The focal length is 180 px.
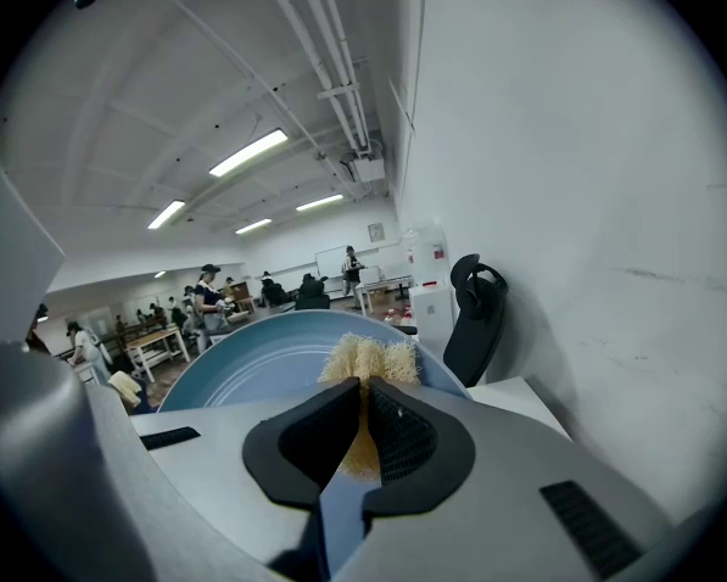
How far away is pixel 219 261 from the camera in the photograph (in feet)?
16.136

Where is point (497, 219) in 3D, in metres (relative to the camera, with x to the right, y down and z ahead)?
(0.456, -0.244, 0.527)

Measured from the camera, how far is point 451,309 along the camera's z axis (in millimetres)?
1250

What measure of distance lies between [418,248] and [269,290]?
312.7 cm

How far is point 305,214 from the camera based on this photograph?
506.1 centimetres

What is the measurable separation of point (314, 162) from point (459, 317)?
416.9 cm

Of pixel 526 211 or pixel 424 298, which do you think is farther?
pixel 424 298

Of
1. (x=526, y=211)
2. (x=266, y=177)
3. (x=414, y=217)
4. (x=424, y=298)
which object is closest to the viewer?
(x=526, y=211)

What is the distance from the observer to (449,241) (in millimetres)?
1108

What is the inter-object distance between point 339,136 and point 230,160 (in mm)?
1840

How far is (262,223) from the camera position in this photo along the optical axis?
15.861ft

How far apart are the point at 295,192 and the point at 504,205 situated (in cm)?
521.4

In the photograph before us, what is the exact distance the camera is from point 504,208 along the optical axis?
1.539 ft

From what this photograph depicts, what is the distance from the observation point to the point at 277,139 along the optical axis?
5.611 feet

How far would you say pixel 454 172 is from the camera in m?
0.755

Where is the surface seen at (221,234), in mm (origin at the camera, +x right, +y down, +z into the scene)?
(-4588, -1828, 4972)

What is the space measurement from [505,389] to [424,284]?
0.996m

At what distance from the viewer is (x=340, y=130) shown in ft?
8.391

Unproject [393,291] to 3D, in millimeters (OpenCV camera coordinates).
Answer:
(911, 19, 5474)

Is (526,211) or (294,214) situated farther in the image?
(294,214)

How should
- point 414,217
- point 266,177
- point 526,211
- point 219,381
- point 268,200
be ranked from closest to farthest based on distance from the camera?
point 219,381
point 526,211
point 414,217
point 266,177
point 268,200

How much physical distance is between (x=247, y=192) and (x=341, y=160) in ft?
8.867

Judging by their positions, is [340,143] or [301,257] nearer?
[340,143]
